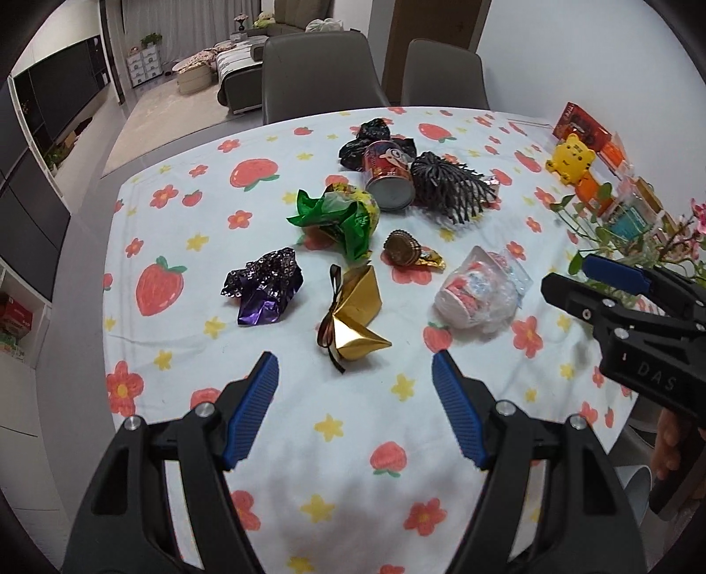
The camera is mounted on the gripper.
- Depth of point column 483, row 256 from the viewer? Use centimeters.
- 26.1 cm
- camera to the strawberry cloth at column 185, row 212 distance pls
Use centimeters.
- 32.6 cm
